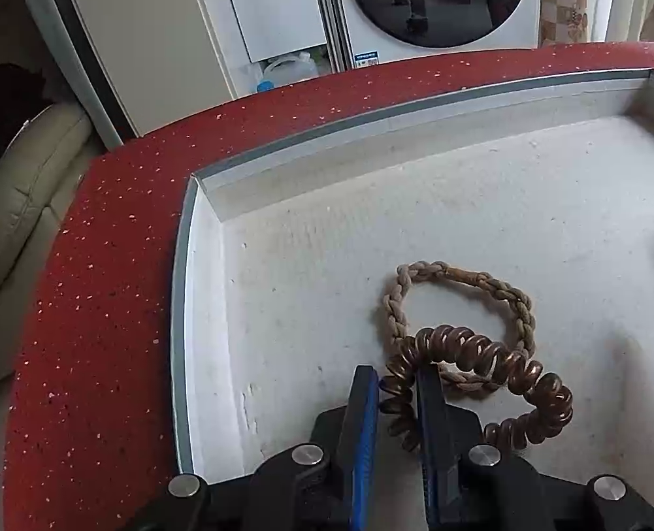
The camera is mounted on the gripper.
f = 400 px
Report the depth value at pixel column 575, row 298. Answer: Somewhere near 5.4 inches.
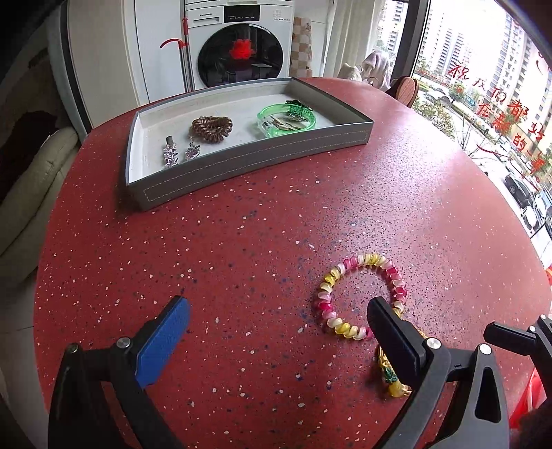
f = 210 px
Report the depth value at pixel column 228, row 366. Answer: Somewhere near 4.4 inches.
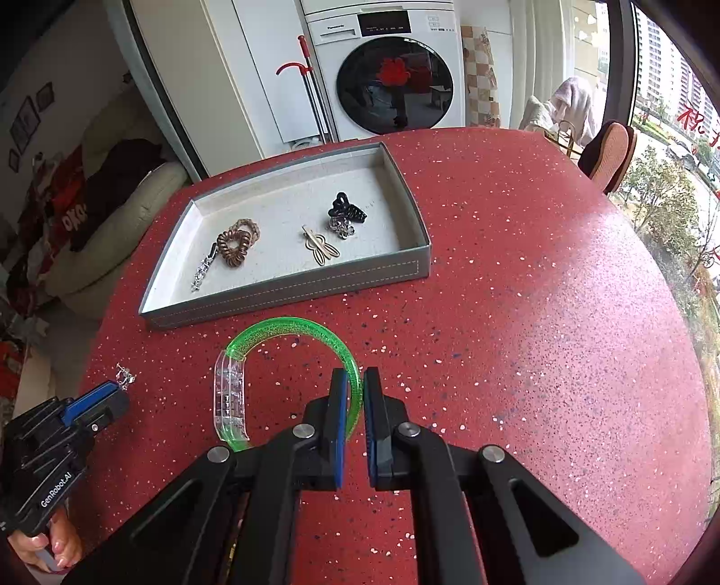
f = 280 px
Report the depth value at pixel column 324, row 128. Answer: Somewhere near 36.7 inches.
